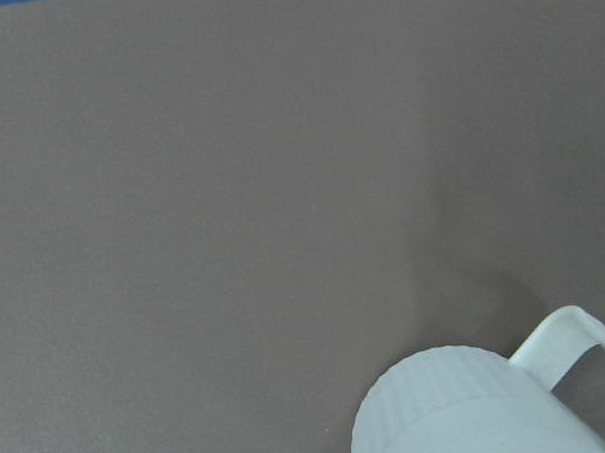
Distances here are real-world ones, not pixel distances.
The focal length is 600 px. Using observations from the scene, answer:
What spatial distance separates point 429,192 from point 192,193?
0.274 feet

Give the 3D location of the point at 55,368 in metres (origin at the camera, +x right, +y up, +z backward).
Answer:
(-0.090, -0.052, -0.222)

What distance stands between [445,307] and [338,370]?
0.045m

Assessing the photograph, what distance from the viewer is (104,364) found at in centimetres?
22.2

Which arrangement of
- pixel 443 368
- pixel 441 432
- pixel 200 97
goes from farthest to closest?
pixel 200 97
pixel 443 368
pixel 441 432

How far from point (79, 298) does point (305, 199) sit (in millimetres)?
88

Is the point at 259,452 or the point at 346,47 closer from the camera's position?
the point at 346,47

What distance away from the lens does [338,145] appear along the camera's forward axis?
21.0 cm

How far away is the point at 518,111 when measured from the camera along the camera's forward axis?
208 millimetres

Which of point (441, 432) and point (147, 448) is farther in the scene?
point (147, 448)

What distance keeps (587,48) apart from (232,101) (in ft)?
0.406

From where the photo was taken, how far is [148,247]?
215 mm

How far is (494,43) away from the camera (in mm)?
205

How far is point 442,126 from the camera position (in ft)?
0.686

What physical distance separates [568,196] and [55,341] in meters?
0.191

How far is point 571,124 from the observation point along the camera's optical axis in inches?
8.22

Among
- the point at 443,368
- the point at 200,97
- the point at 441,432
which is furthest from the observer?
the point at 200,97

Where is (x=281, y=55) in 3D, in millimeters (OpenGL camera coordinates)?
(-7, 59, -206)

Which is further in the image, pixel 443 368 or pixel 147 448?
pixel 147 448

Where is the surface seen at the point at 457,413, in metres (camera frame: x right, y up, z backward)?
(0.041, -0.050, -0.158)

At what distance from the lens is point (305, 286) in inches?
8.55

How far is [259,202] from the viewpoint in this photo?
0.699 ft

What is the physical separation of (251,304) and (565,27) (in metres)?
0.146
